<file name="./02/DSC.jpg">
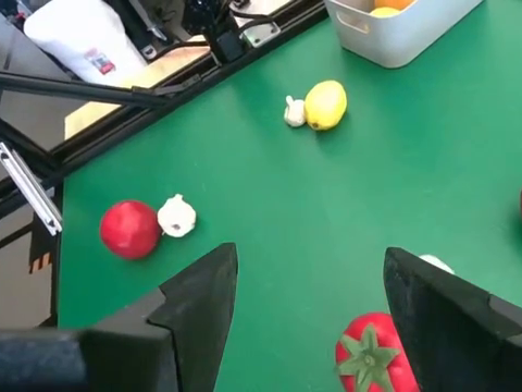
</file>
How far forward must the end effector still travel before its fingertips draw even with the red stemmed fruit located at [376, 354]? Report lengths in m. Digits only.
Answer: 0.089
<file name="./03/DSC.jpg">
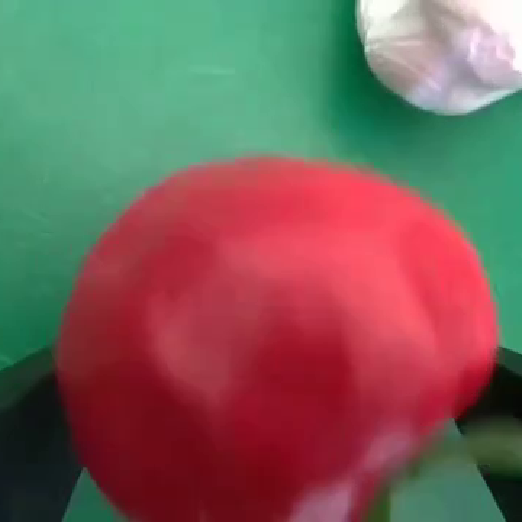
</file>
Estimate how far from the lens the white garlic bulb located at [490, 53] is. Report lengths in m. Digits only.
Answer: 0.082
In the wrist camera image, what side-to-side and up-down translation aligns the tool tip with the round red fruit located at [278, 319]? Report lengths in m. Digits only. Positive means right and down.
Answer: [-0.005, -0.025]
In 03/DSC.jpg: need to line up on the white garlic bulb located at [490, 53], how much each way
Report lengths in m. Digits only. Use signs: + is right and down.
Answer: [0.034, -0.062]
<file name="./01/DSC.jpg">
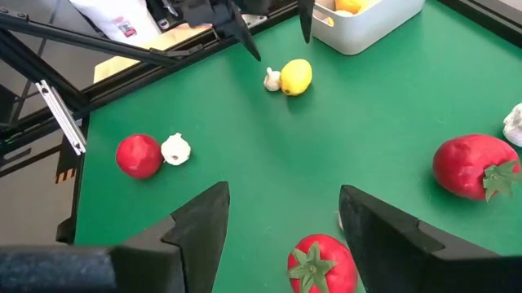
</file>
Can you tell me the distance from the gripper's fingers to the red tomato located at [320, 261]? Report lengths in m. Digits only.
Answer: 0.160
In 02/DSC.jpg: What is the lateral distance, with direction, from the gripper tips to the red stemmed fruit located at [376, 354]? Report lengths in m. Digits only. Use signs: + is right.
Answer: 0.054
